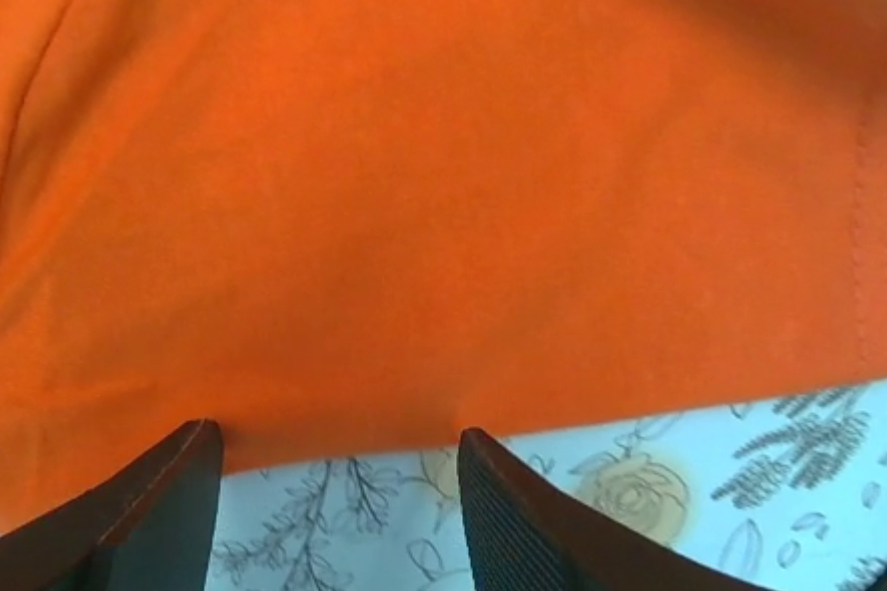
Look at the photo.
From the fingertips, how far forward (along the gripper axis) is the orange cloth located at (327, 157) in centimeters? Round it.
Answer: 4
